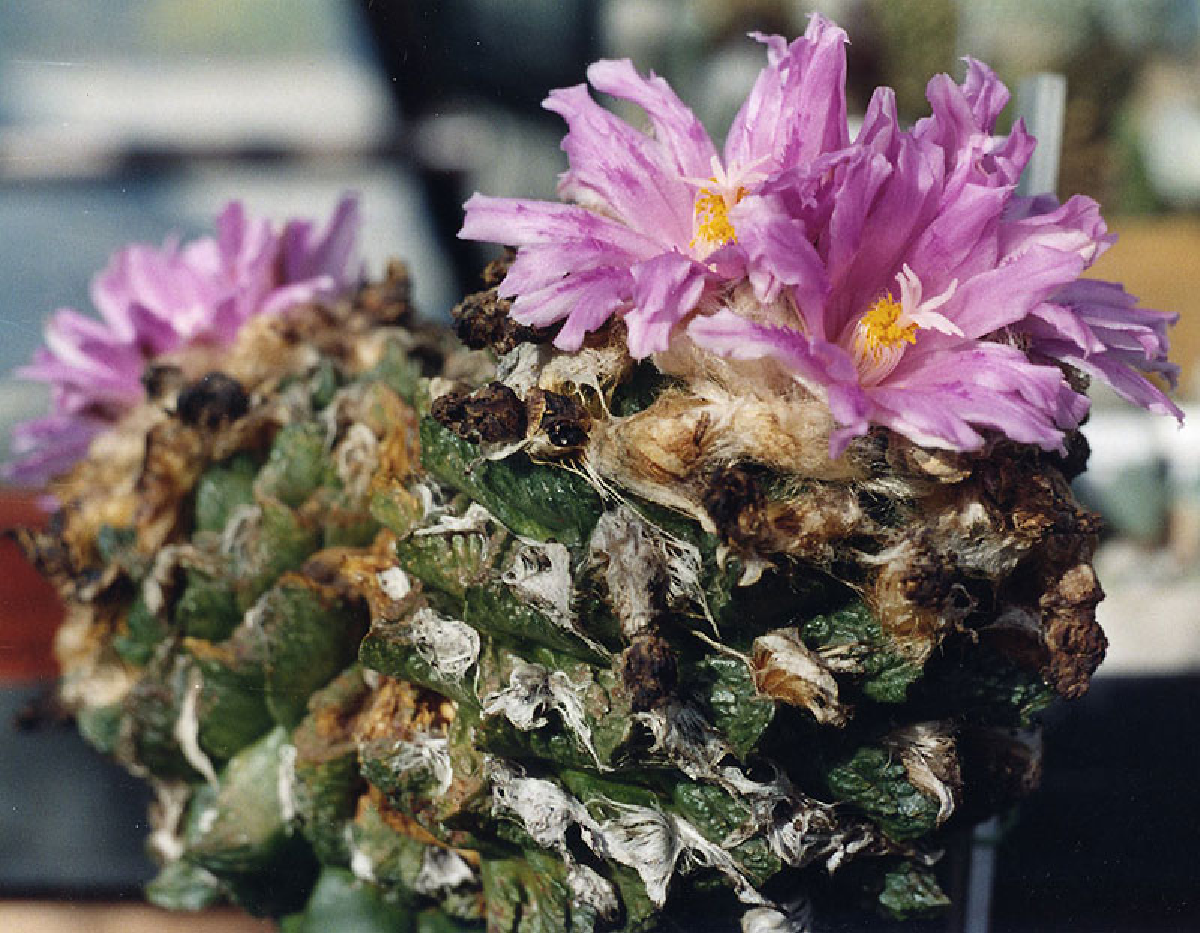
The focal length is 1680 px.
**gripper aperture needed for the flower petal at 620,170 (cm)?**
0.6 centimetres

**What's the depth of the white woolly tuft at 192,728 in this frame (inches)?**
5.1 inches

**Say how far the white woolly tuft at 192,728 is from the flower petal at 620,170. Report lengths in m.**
0.059 metres

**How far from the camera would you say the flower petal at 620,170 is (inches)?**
4.0 inches

